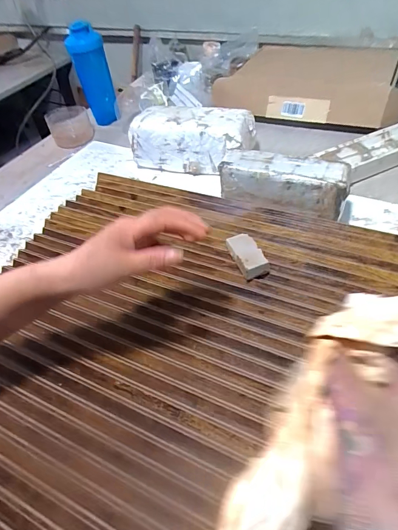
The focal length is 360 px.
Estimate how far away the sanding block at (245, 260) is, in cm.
50.8
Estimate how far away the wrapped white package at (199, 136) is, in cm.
74.7
